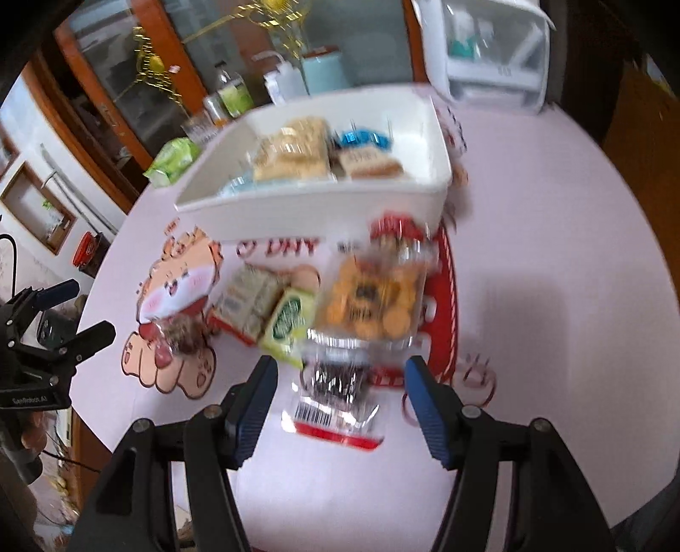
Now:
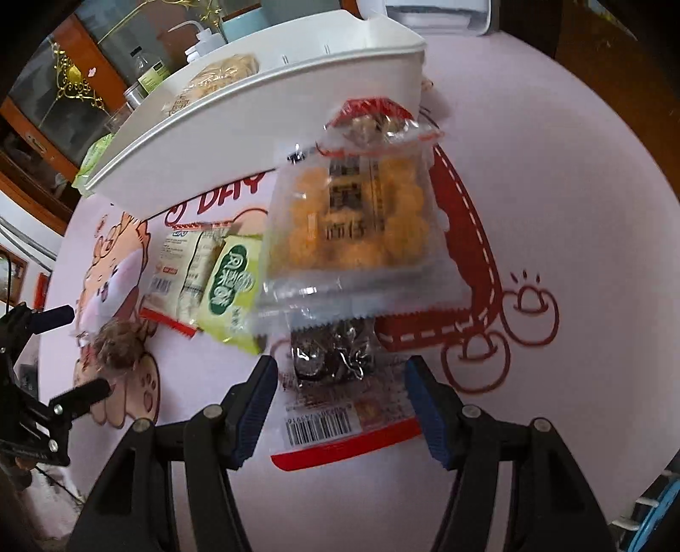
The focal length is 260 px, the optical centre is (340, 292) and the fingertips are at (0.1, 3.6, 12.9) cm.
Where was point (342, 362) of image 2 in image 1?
[337, 389]
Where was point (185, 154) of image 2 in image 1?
[264, 215]
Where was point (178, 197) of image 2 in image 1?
[250, 236]
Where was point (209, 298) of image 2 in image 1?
[272, 328]
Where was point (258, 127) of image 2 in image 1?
[321, 214]
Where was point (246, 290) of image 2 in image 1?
[297, 329]
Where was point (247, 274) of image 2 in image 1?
[300, 318]
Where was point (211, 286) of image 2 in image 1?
[275, 320]
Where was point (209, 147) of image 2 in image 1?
[283, 216]
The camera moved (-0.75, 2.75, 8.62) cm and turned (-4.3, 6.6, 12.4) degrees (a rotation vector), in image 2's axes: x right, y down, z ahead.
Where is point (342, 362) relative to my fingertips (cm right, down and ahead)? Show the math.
Match in image 1: (337, 389)
Lens distortion: too large to triangulate
Depth: about 11.8 cm
Right of the camera = (x - centre x) * depth / focal length = (342 - 340) * 11.8 / 260 = 0.1 cm
Down from the camera = (y - centre y) * depth / focal length = (362 - 292) * 11.8 / 260 = 3.2 cm
From the fingertips = (right, down, depth) - fingertips = (0.1, 3.2, 11.8) - (0.1, 3.6, 12.9) = (0.0, -0.4, -1.1) cm
Between the fingers? yes
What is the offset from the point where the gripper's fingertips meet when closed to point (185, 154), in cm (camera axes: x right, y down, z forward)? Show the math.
Match in image 1: (264, 215)
Lens distortion: too large to triangulate
Depth: about 14.9 cm
Right of the camera: about -11.7 cm
Down from the camera: about -10.4 cm
From the fingertips = (right, down, depth) - fingertips = (-11.7, -10.4, 14.9) - (0.1, 3.6, 12.9) = (-11.8, -14.0, 2.0) cm
Between the fingers? no
